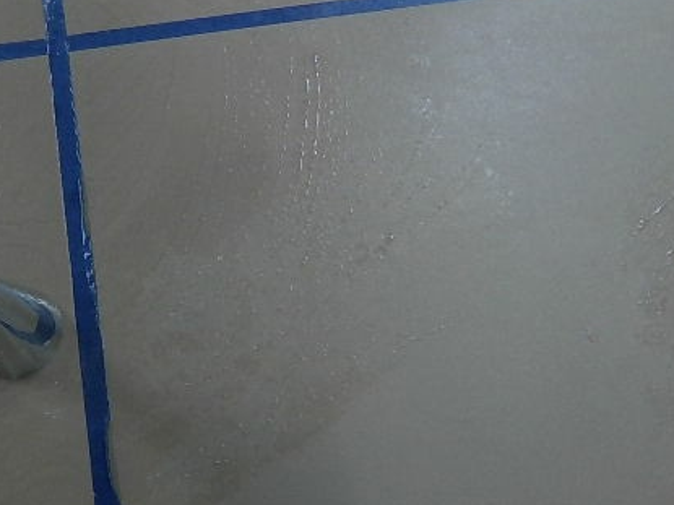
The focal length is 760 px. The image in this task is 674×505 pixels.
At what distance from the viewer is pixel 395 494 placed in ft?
1.034

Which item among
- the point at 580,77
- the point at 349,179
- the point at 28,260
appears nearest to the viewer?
the point at 28,260

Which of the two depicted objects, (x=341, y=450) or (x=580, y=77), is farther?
(x=580, y=77)

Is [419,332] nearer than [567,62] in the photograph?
Yes

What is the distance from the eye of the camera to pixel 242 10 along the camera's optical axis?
1.349 feet

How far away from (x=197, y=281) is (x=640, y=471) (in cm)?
21.5

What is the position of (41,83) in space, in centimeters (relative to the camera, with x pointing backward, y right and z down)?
(-38.3, -14.9, -8.5)

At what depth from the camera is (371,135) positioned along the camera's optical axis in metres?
0.386

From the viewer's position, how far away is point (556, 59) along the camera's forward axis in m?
0.413

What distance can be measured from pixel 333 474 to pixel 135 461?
84 mm

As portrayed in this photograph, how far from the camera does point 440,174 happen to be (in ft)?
1.245

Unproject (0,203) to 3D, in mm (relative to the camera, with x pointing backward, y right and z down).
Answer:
(-355, -158, -23)

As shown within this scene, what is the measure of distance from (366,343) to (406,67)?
0.154m

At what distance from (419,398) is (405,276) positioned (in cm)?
5.8

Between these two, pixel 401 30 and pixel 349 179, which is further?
pixel 401 30

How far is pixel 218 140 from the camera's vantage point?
14.87 inches

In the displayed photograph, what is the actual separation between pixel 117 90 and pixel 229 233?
0.098 m

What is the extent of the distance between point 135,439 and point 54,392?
41 mm

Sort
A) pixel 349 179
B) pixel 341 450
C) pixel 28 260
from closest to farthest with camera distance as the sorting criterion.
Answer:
pixel 341 450, pixel 28 260, pixel 349 179

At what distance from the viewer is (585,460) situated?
327 millimetres

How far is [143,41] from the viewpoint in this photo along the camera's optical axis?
399 millimetres

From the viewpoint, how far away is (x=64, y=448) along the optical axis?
0.312 metres

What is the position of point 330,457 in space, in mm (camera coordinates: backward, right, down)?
(-319, -3, 88)
